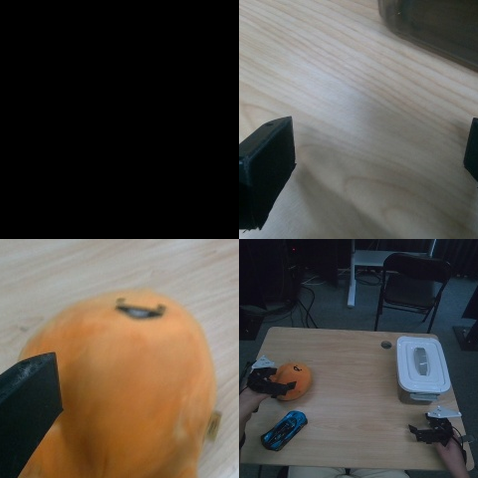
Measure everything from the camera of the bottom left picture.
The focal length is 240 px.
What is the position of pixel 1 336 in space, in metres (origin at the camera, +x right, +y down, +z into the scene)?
(-0.115, -0.022, 0.258)

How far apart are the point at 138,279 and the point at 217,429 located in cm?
19.6

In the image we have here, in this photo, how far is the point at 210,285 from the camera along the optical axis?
0.288 m

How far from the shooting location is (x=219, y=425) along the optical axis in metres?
0.198

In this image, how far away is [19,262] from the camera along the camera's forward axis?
1.036ft

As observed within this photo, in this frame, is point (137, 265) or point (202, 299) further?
point (137, 265)

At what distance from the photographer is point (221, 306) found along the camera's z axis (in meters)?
0.269

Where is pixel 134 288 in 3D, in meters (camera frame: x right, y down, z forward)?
(0.018, -0.084, 0.287)

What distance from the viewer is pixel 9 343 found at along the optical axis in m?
0.253

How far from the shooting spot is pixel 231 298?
0.901 ft

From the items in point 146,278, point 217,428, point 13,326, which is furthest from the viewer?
point 146,278

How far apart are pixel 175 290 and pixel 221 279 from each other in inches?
2.67

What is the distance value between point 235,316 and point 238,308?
1.5 cm

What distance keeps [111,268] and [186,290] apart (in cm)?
9.8

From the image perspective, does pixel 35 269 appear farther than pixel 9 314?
Yes

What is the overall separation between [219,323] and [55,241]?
0.243 m

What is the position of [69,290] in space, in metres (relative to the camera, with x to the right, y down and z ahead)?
(-0.056, -0.078, 0.289)

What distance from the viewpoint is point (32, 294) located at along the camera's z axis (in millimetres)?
287

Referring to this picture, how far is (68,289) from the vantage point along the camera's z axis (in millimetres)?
290

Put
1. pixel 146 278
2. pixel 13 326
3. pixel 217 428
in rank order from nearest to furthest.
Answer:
pixel 217 428 < pixel 13 326 < pixel 146 278

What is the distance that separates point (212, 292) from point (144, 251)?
0.111 meters

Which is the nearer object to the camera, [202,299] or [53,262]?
[202,299]

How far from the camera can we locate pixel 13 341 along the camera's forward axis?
0.253 metres
